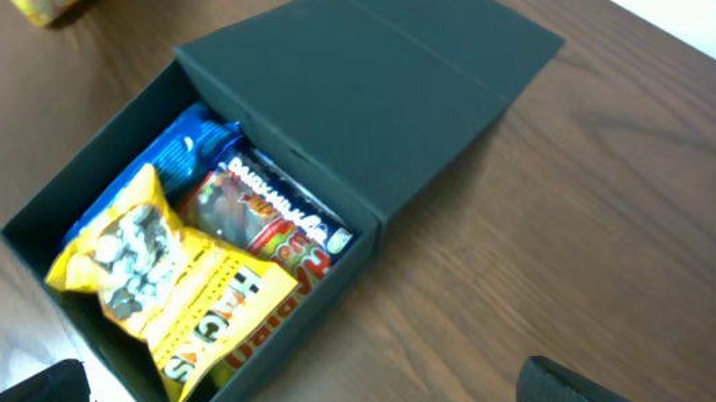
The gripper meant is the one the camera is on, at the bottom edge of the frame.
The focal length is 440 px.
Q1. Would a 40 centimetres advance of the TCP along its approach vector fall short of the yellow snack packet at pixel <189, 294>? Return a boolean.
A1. False

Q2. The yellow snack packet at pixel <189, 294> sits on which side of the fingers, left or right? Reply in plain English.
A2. Horizontally, the yellow snack packet at pixel <189, 294> is offset from the gripper to the left.

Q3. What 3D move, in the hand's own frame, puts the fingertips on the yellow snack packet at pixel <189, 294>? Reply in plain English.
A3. In the end effector's own frame, reaching the yellow snack packet at pixel <189, 294> takes a move of 7.3 centimetres to the left, 8.9 centimetres down and 17.9 centimetres forward.

